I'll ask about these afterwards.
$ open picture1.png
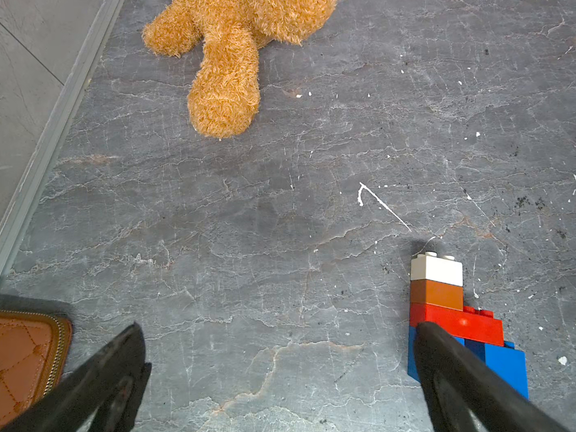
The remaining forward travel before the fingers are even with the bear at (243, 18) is 10.8 inches.
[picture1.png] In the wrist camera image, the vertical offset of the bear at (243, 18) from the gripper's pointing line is 4.3 inches up.
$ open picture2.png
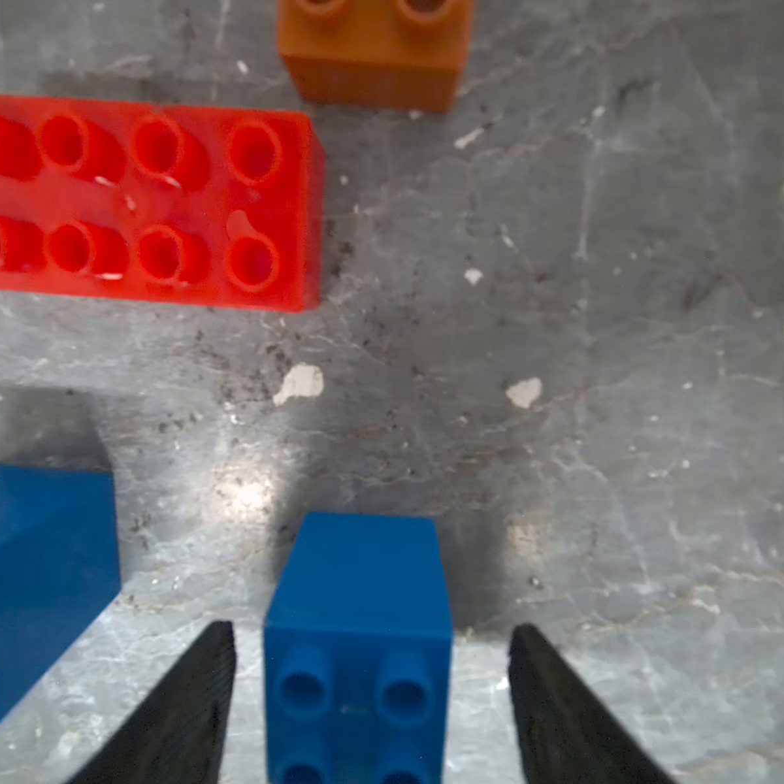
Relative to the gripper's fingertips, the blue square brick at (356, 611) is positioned 0.2 inches to the left, 0.9 inches up and 0.4 inches back.
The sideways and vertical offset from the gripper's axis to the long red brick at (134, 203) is 1.8 inches to the left and 3.2 inches up.
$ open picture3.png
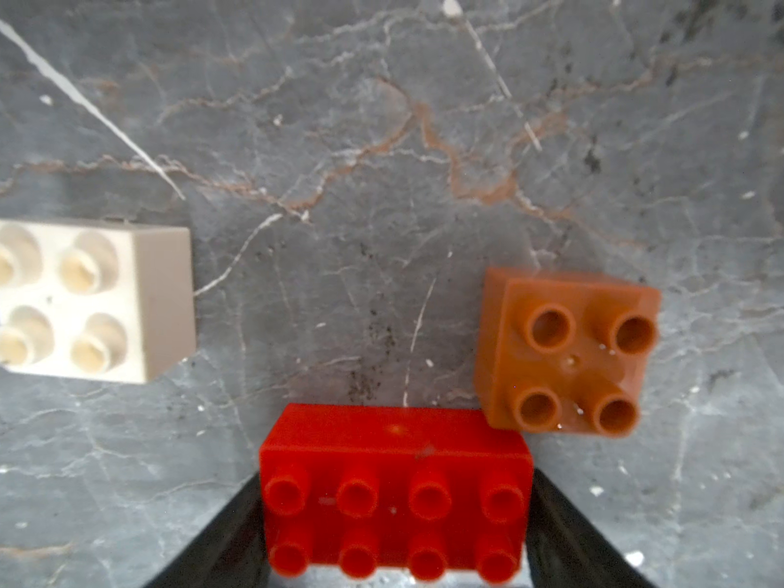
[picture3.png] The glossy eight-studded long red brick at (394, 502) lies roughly 0.7 inches from the fingertips.
